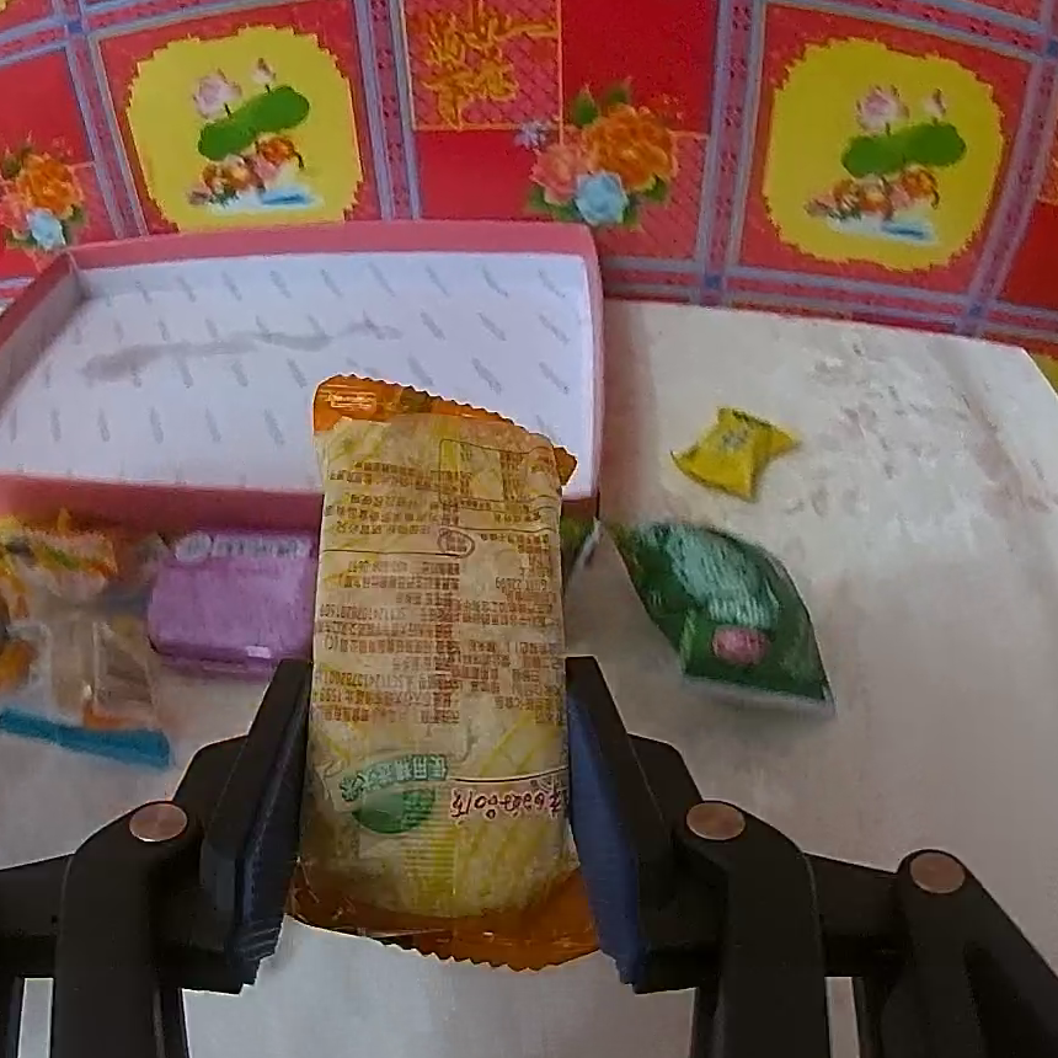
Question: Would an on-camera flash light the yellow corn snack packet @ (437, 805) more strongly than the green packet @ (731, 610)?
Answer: Yes

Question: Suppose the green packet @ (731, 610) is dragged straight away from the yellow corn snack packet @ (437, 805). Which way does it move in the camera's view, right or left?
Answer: Right

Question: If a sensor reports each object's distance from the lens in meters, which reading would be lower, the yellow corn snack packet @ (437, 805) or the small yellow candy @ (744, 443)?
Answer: The yellow corn snack packet

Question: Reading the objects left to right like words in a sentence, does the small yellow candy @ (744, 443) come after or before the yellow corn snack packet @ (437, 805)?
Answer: After

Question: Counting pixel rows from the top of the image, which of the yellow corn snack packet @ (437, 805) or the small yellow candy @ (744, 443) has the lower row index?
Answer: The small yellow candy

